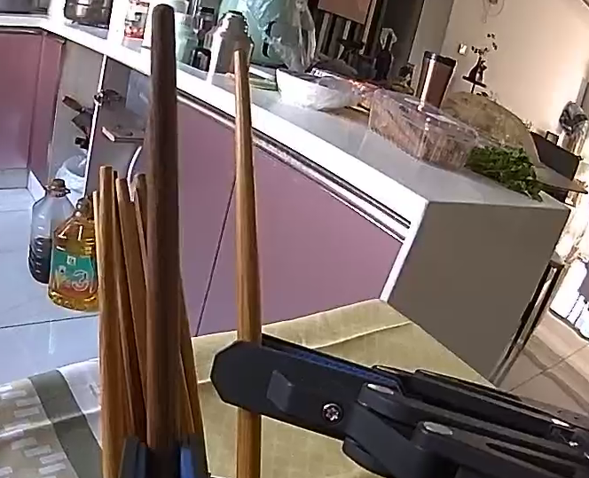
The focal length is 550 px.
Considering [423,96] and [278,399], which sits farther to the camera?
[423,96]

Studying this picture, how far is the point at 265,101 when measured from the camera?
1059mm

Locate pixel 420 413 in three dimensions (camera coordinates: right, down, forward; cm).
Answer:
(3.2, 4.0, 12.4)

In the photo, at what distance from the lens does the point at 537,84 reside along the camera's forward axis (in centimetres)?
551.4

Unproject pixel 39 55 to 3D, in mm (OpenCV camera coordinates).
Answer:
(-1012, -803, 2019)

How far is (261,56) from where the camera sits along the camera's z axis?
5.430 ft

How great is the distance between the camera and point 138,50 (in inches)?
56.04

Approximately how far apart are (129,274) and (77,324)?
1523 mm

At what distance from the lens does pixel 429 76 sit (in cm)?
127.4

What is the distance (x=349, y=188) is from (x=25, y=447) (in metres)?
0.656

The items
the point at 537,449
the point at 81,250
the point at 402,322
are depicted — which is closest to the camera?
the point at 537,449

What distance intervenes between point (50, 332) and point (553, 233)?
1368 mm

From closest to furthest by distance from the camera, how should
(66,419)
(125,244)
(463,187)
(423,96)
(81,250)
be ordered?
1. (125,244)
2. (66,419)
3. (463,187)
4. (423,96)
5. (81,250)

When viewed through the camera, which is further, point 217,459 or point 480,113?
point 480,113

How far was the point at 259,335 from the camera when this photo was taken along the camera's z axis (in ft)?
0.535

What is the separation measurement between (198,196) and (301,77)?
0.344 meters

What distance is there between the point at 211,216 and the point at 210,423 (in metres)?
0.835

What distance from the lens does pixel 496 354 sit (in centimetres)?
122.2

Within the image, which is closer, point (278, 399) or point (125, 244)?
point (278, 399)

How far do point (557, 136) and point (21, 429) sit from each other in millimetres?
7015

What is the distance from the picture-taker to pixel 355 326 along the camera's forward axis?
52.3cm

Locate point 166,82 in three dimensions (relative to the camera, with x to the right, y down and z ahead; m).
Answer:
(-0.028, -0.037, 0.121)

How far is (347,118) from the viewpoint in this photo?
1.158 meters
